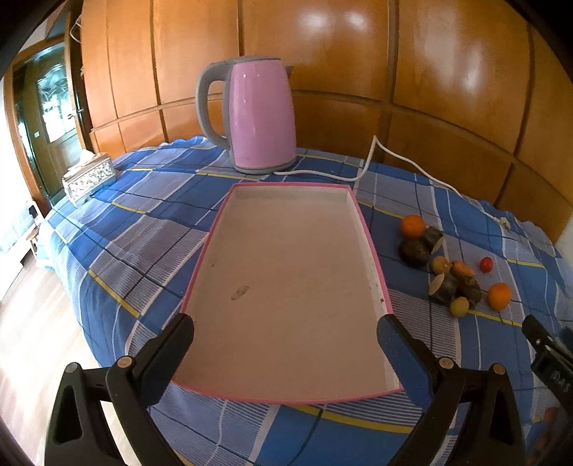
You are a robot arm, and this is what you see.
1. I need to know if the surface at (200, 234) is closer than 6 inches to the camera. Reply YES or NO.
NO
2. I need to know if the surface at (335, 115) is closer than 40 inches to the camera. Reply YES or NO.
YES
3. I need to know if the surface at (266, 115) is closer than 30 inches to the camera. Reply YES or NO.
YES
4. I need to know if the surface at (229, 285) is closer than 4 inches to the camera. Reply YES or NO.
NO
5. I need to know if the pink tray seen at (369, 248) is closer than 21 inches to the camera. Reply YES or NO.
YES
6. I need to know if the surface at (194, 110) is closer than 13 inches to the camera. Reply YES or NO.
NO
